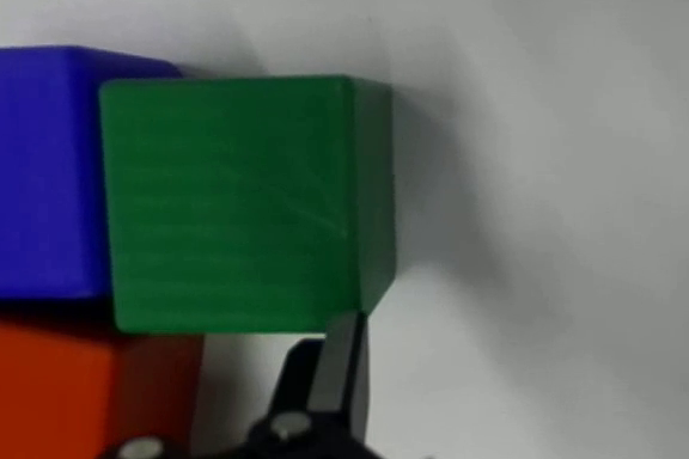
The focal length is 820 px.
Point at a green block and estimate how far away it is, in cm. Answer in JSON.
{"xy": [245, 159], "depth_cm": 15.6}
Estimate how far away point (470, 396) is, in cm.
21.1
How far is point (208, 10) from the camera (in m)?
0.20
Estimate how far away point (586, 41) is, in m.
0.19
